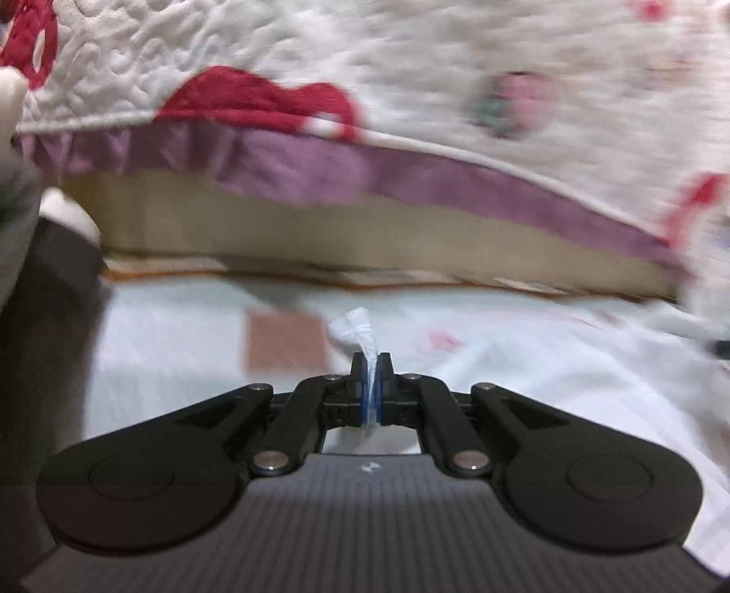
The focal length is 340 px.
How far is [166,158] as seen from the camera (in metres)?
0.223

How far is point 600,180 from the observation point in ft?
0.973

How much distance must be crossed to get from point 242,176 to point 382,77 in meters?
0.122

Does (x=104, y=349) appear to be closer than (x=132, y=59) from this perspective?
No

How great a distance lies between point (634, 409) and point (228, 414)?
0.396 meters

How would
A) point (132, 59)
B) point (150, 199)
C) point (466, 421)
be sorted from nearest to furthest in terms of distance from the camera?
point (466, 421), point (132, 59), point (150, 199)

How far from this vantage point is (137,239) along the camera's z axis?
27.3 centimetres

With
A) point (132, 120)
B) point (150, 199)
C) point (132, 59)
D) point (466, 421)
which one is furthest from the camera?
point (150, 199)

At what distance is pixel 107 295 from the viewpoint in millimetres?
244

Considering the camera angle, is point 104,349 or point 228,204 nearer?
point 104,349

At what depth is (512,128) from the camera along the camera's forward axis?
0.256 meters

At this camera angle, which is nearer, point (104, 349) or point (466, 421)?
point (466, 421)

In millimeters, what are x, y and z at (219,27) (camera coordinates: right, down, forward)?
(-100, -172, 165)

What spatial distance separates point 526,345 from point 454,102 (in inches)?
9.60

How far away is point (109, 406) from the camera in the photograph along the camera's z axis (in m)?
0.176

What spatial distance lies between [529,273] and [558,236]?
0.059m

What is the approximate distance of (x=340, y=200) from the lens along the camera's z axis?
0.240 metres

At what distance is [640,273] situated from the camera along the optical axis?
0.410 meters

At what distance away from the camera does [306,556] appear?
3.8 cm

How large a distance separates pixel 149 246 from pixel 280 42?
0.735 feet

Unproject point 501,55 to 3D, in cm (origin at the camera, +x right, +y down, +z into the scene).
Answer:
(10.6, -18.1, 21.3)

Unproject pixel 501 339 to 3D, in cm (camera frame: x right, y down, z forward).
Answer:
(13.4, 5.7, 32.3)

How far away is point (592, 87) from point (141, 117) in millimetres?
391
